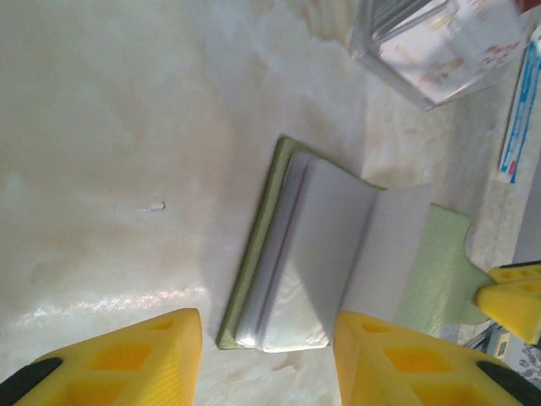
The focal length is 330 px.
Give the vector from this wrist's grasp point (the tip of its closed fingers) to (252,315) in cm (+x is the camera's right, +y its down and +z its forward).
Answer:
(-0.7, 1.9, 7.0)

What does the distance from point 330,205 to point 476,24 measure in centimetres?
12.2

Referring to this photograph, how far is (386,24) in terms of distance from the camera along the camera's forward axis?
169mm

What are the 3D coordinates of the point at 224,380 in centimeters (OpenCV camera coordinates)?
(-2.0, 8.7, 16.5)

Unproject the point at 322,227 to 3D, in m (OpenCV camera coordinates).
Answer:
(0.030, 0.011, 0.171)

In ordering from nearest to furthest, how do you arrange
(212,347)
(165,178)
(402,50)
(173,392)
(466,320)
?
(173,392), (165,178), (212,347), (402,50), (466,320)

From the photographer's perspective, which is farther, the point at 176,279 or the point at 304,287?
the point at 304,287

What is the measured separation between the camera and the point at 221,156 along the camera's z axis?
0.455ft

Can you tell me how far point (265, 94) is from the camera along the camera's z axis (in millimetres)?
148

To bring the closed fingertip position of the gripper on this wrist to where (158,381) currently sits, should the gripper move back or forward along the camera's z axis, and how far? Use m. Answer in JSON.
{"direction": "back", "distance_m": 0.033}

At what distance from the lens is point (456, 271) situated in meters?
0.217

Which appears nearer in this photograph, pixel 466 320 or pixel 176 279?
pixel 176 279

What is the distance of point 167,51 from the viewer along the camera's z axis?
0.115 metres

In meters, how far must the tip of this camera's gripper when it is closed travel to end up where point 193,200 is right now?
0.062

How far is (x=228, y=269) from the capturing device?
6.01 inches

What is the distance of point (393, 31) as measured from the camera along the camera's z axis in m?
0.167

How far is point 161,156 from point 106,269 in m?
0.044

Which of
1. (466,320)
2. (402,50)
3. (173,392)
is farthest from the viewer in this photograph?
(466,320)

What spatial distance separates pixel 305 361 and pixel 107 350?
0.165m

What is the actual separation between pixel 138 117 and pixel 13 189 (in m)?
0.043

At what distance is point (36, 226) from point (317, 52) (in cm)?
14.1

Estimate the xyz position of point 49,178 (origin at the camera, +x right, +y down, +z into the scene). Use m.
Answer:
(-0.065, -0.008, 0.099)

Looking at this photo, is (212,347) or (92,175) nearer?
(92,175)

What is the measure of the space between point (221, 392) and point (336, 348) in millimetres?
99

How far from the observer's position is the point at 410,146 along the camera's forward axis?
24.7 centimetres

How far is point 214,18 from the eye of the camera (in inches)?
4.90

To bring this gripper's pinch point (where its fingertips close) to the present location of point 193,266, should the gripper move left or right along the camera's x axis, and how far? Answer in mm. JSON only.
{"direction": "left", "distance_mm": 31}
